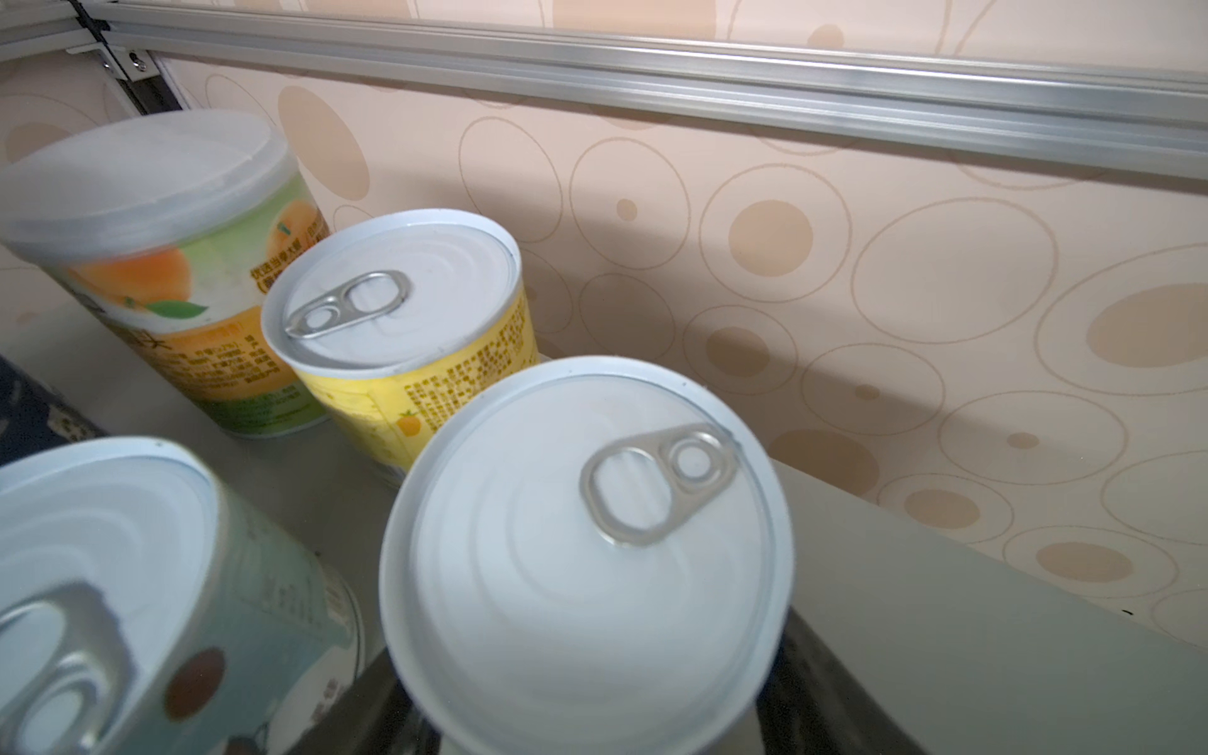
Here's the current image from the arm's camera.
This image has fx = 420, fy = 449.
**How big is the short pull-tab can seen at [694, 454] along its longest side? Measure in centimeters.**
3.2 centimeters.

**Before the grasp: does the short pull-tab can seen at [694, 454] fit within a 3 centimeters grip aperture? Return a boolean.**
True

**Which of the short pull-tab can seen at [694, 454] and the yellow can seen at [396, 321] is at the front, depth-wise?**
The short pull-tab can.

